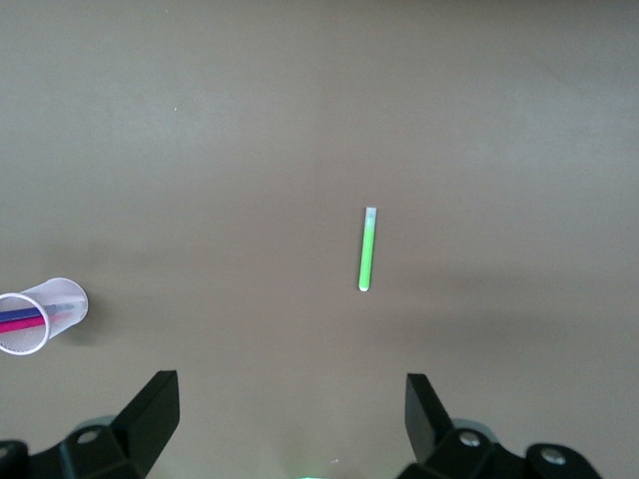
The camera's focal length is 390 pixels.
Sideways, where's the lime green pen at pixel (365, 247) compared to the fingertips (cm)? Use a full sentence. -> Taken left-right from the claw, the lime green pen at pixel (365, 247) is located 8.2 cm right.
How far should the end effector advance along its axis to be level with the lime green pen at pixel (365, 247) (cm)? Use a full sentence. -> The remaining forward travel before the fingers are even with the lime green pen at pixel (365, 247) is 43.2 cm.
